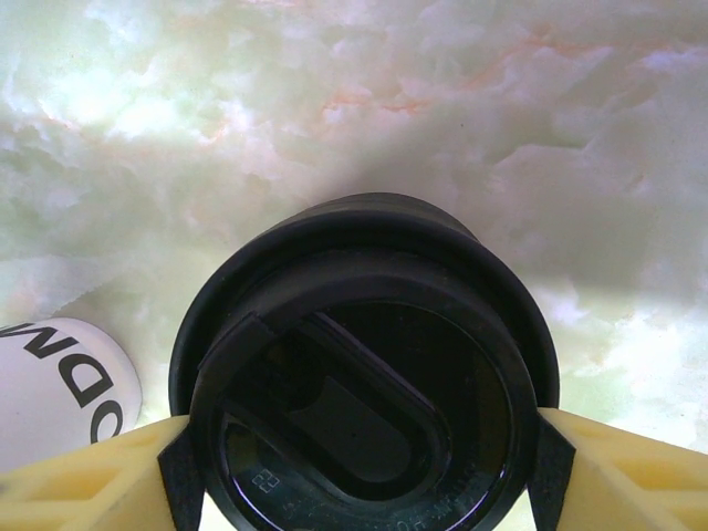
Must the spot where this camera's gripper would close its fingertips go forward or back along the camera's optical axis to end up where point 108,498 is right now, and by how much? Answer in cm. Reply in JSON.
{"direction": "back", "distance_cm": 3.2}

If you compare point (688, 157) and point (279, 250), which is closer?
point (279, 250)

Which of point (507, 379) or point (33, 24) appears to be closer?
point (507, 379)

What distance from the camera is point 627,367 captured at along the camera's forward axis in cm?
14.5

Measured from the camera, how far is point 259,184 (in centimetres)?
15.0

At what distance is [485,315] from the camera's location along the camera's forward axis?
0.079 metres

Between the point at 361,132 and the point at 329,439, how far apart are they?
0.317 feet

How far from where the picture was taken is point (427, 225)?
0.088 meters

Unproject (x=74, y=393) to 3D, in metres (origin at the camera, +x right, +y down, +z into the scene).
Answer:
(-0.095, 0.043, 0.143)

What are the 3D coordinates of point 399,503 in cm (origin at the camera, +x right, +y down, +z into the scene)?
(0.9, 4.8, 8.7)

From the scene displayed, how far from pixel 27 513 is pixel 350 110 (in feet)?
0.411

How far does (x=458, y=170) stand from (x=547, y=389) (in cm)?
7.4

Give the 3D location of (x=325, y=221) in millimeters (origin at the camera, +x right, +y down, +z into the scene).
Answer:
(-6, -9, 88)

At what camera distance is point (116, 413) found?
15.9 centimetres

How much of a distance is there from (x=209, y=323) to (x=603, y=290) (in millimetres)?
122

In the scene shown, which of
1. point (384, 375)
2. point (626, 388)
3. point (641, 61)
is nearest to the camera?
point (384, 375)

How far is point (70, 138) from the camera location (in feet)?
0.516

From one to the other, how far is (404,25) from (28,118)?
5.52 inches

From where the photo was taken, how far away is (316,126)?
0.143 m

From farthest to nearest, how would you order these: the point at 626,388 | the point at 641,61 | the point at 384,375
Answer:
1. the point at 626,388
2. the point at 641,61
3. the point at 384,375

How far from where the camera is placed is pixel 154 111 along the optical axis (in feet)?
0.492

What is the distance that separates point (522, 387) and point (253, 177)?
0.110 meters

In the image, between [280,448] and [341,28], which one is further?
[341,28]

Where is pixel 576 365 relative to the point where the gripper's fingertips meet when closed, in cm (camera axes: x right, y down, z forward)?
(7.4, -0.2, 5.4)

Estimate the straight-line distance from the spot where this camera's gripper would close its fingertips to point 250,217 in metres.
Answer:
0.090

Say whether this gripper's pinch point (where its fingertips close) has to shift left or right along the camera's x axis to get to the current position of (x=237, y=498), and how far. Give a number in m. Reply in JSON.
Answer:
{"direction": "left", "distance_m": 0.026}

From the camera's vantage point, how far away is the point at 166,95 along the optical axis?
0.148 meters
